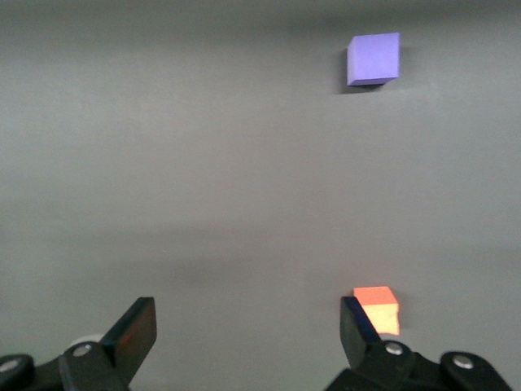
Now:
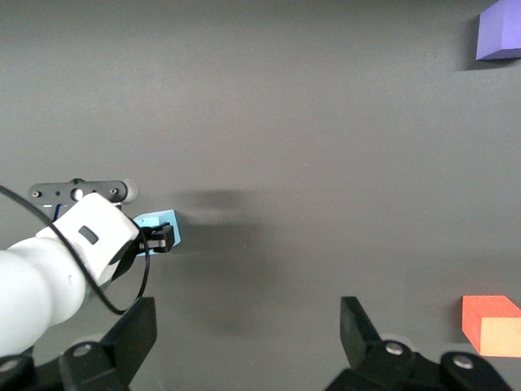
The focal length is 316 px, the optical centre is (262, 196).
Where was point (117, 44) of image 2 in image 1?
[38, 69]
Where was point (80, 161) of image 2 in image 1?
[8, 176]
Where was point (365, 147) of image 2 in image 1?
[261, 160]
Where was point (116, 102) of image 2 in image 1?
[40, 122]
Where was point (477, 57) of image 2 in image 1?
[348, 83]
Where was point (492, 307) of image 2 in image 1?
[372, 296]
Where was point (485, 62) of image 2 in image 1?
[355, 87]
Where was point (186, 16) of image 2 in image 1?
[100, 45]
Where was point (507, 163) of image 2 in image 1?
[380, 172]
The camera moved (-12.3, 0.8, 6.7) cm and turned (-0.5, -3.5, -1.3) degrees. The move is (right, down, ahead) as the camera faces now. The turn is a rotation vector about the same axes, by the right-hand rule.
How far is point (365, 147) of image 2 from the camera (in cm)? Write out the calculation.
Match in image 1: (261, 160)
Lens distortion: small
Without the rotation = (261, 160) rotated by (0.5, 3.5, 1.3) degrees = (281, 157)
Shift in x = 281 - 365 = -84 px
Pixels from centre = 281 - 262 = 19 px
Depth = (focal length × move right - pixels from centre × move ahead) / shift = (316 × (-12.3) - 19 × 6.7) / (-84) = (-3886.8 - 127.3) / (-84) = -4014.1 / (-84) = 47.8 cm
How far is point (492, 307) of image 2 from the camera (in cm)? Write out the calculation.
Match in image 1: (372, 296)
Lens distortion: small
Without the rotation = (372, 296) rotated by (0.5, 3.5, 1.3) degrees = (391, 298)
Shift in x = 391 - 492 = -101 px
Pixels from centre = 391 - 262 = 129 px
Depth = (focal length × move right - pixels from centre × move ahead) / shift = (316 × (-12.3) - 129 × 6.7) / (-101) = (-3886.8 - 864.3) / (-101) = -4751.1 / (-101) = 47.0 cm
